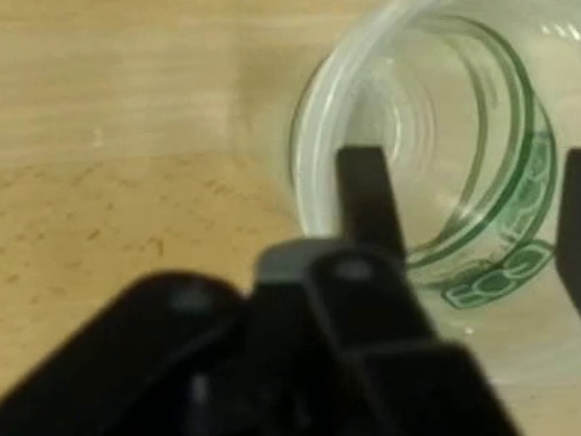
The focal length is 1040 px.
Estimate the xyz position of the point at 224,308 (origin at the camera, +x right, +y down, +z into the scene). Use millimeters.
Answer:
(-7, 10, 116)

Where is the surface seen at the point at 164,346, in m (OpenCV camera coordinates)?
(-0.013, 0.013, 0.109)

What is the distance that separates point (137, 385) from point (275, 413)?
20 millimetres

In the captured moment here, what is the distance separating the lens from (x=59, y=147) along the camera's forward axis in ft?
1.031

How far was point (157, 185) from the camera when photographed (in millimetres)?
326

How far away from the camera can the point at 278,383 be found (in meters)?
0.116

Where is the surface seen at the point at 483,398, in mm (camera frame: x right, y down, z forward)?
(17, 16, 95)

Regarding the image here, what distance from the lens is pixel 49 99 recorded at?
0.311m

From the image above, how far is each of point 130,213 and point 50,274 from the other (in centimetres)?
3.0

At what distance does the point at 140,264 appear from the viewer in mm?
328

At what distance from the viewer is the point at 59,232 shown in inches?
12.53

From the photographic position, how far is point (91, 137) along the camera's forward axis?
31.7 cm

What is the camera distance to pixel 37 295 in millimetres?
319

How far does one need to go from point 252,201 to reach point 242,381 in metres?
0.224

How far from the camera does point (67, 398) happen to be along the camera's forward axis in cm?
10.1
